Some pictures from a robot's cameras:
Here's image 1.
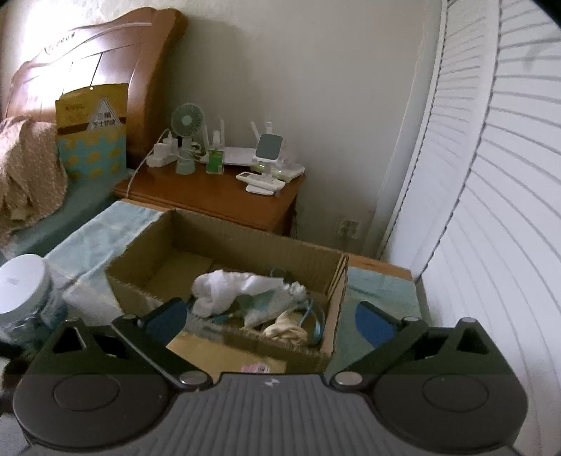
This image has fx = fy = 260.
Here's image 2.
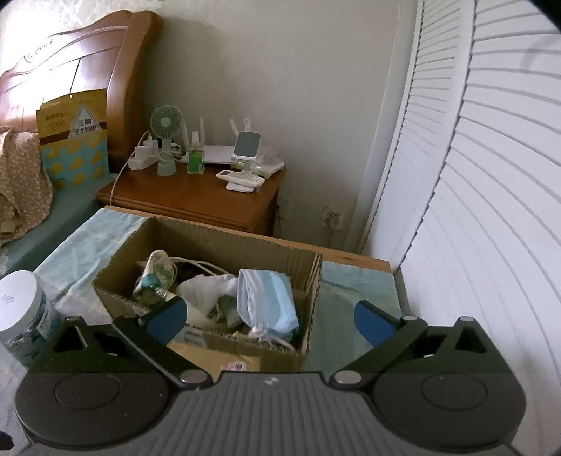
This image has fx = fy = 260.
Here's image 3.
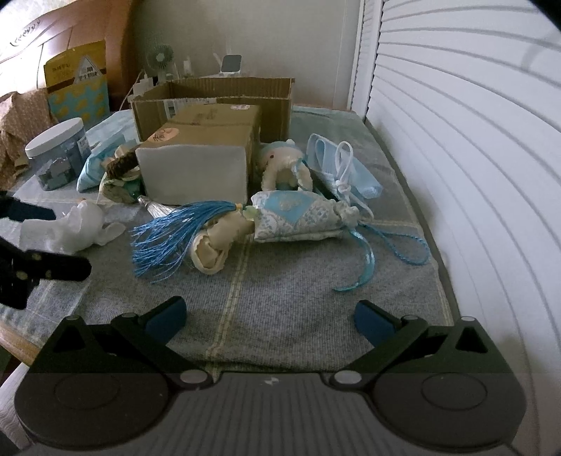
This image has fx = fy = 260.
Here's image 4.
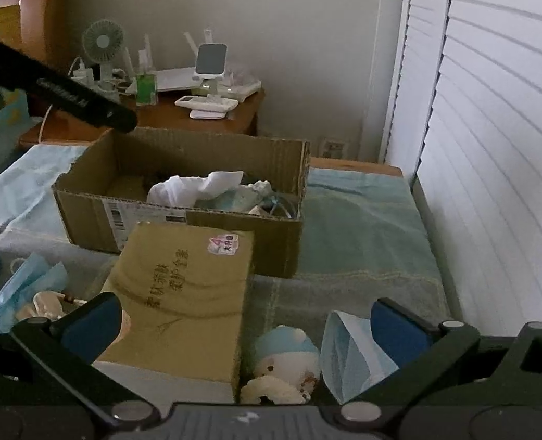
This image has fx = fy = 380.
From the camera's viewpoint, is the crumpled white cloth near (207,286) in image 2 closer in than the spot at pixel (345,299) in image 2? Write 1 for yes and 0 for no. 1
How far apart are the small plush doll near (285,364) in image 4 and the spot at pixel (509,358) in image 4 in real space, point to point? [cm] The direct distance between the small plush doll near (285,364) in image 4 and the spot at pixel (509,358) in image 4 works out to 16.5 centimeters.
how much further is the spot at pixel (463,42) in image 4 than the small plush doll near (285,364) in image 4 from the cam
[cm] The depth gap between the small plush doll near (285,364) in image 4 and the farther spot at pixel (463,42) in image 4 is 14.0 centimeters.
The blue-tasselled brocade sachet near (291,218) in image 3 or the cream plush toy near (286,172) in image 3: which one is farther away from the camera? Measured from the camera, the farther of the blue-tasselled brocade sachet near (291,218) in image 3 and the cream plush toy near (286,172) in image 3 is the cream plush toy.
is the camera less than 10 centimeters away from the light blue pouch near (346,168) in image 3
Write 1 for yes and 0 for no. 0
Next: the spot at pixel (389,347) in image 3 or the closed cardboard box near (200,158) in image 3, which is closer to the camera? Checking the spot at pixel (389,347) in image 3 against the closed cardboard box near (200,158) in image 3, the one with less depth is the spot at pixel (389,347) in image 3.
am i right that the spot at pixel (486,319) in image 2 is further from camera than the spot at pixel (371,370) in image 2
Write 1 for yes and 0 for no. 1
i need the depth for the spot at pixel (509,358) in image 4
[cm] The distance between the lens and the spot at pixel (509,358) in image 4 is 6.8 centimeters.
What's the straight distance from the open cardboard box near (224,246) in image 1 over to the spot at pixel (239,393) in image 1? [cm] Taking depth into account, the open cardboard box near (224,246) in image 1 and the spot at pixel (239,393) in image 1 are 28.3 centimeters apart.
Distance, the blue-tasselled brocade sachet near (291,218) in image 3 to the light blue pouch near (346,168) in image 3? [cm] The distance of the blue-tasselled brocade sachet near (291,218) in image 3 from the light blue pouch near (346,168) in image 3 is about 6.3 centimeters.
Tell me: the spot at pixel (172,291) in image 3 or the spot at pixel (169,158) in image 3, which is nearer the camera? In the depth comparison of the spot at pixel (172,291) in image 3 and the spot at pixel (169,158) in image 3, the closer one is the spot at pixel (172,291) in image 3.
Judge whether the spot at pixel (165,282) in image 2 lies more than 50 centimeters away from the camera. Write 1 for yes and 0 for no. 0
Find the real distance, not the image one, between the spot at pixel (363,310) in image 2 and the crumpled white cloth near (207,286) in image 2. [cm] The distance of the spot at pixel (363,310) in image 2 from the crumpled white cloth near (207,286) in image 2 is about 19.4 centimeters.
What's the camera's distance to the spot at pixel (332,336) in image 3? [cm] The camera is separated from the spot at pixel (332,336) in image 3 by 14.1 centimeters.
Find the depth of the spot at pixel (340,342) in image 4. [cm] As far as I can tell, the spot at pixel (340,342) in image 4 is 23.6 centimeters from the camera.
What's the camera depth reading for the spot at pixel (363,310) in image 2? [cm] Along the camera's viewing axis, the spot at pixel (363,310) in image 2 is 12.4 centimeters out.
